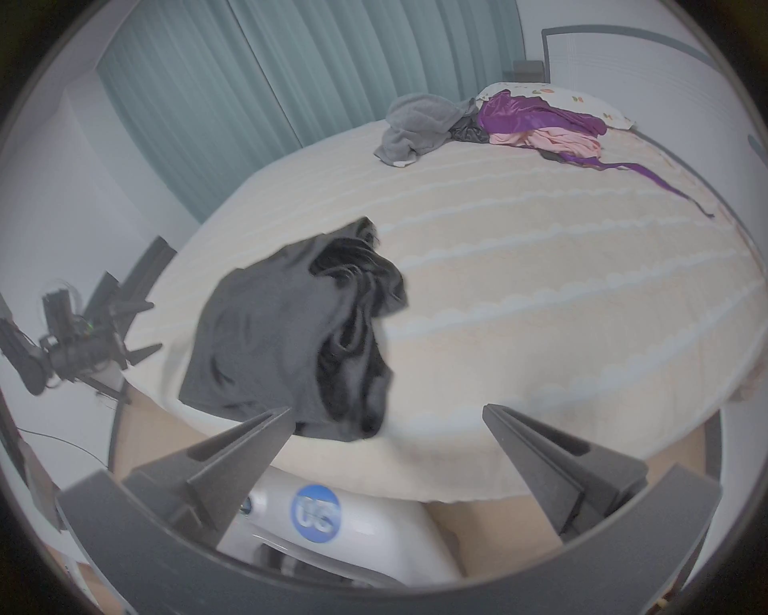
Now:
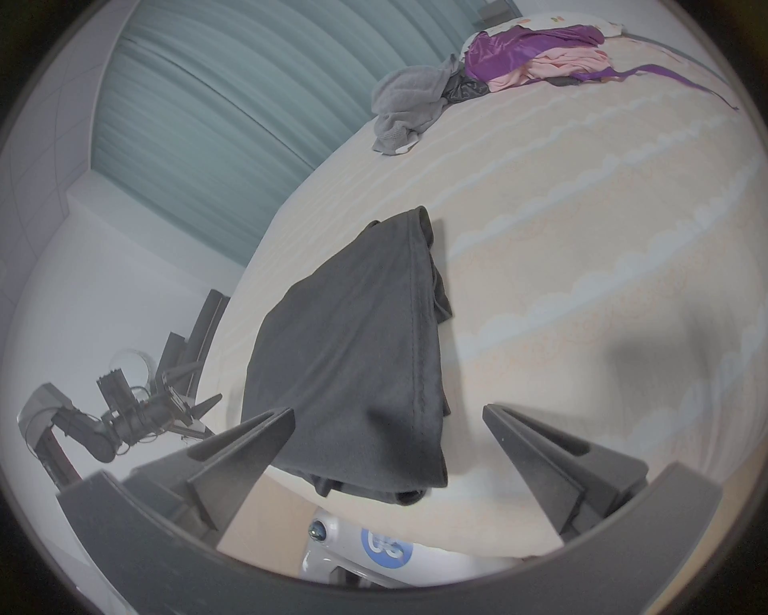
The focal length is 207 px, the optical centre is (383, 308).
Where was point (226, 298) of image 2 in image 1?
[170, 249]
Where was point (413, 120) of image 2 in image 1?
[417, 142]
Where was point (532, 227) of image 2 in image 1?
[484, 257]
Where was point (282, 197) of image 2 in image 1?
[260, 163]
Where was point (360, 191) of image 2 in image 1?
[351, 186]
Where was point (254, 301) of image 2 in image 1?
[212, 257]
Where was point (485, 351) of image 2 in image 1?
[435, 330]
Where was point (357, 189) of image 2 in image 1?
[349, 183]
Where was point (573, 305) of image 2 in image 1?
[499, 312]
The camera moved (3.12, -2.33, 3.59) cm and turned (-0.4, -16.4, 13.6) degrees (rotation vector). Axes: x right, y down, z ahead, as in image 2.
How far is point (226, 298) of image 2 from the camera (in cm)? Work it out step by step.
Match in image 1: (170, 249)
Lens distortion: too large to triangulate
Estimated depth ≈ 203.4 cm
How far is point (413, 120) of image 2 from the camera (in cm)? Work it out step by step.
Match in image 1: (417, 142)
Lens distortion: too large to triangulate
Estimated depth ≈ 30.2 cm
